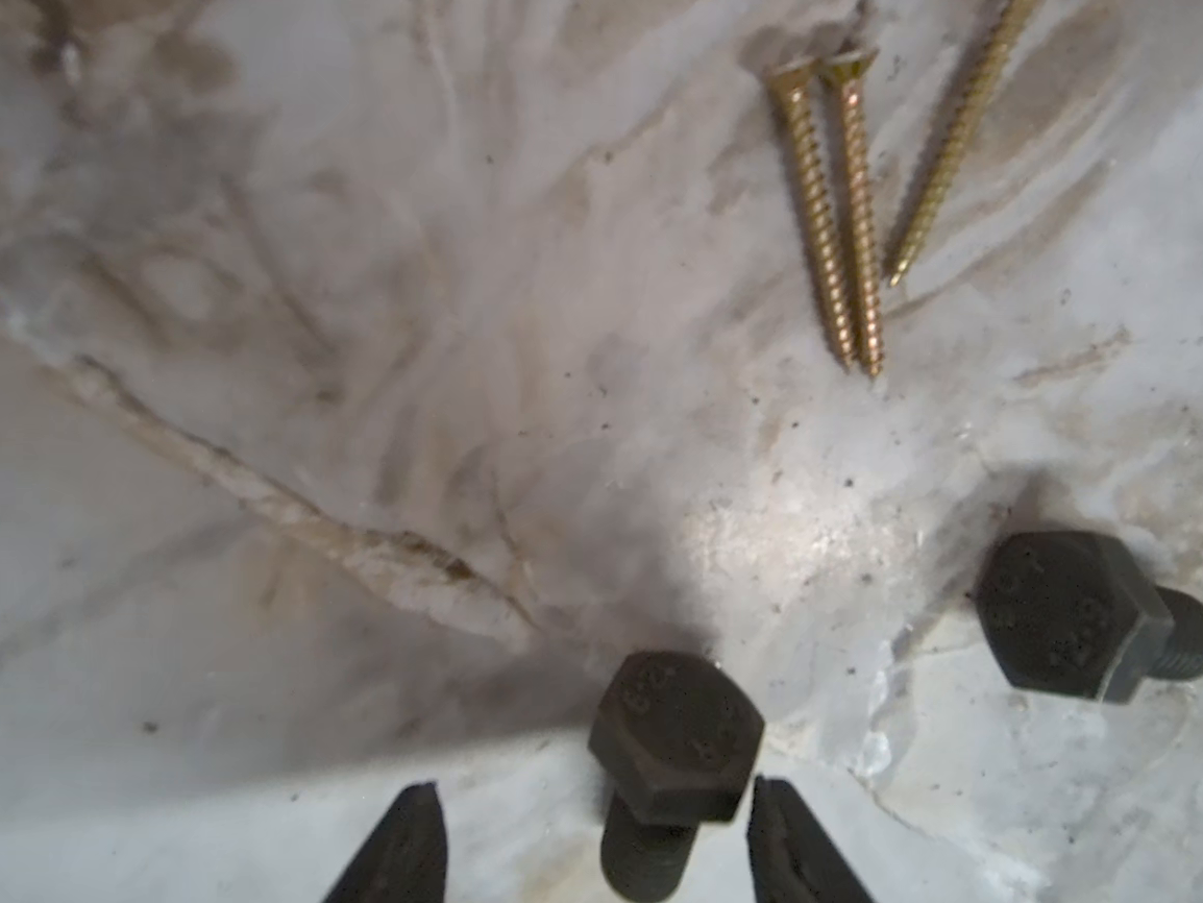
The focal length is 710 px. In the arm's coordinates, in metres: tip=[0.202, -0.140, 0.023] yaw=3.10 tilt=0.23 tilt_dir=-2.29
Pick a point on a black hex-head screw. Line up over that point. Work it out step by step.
Black hex-head screw: pixel (671, 767)
Spot straight below the gripper: (579, 732)
Error right in the picture ~ 0.010 m
Error up in the picture ~ 0.009 m (measured parallel to the ground, though from here the point appears below the landing spot)
Picture right, in the arm's axes = (cos(yaw), sin(yaw)) = (cos(3.10), sin(3.10)) = (-0.999, 0.042)
Picture up, in the arm's axes = (-sin(yaw), cos(yaw)) = (-0.042, -0.999)
Move = error right * picture right + error up * picture up = 0.010 * (-0.999, 0.042) + 0.009 * (-0.042, -0.999) = (-0.010, -0.009) m
Goal = tip + move = (0.202, -0.140) + (-0.010, -0.009) = (0.192, -0.149) m
Length of the move = sqrt((-0.010)**2 + (-0.009)**2) = 0.013 m
Already lined up (within 0.02 m)? 0.013 < 0.02, so yes
